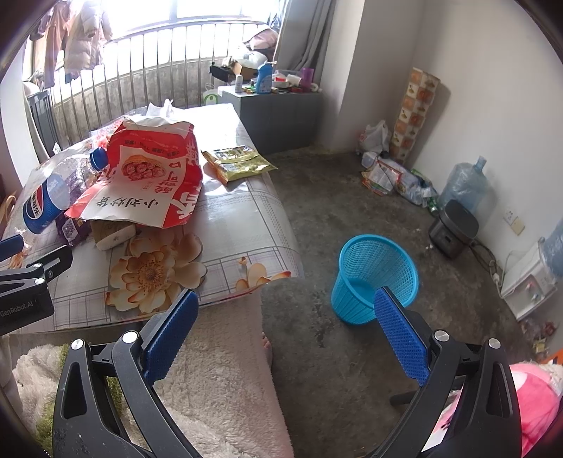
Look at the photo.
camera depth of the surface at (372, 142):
52.2 inches.
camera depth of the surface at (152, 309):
6.4 inches.
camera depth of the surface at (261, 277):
8.0 inches.
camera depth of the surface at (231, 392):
5.9 inches.
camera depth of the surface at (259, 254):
8.7 inches.
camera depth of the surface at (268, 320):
24.7 inches.
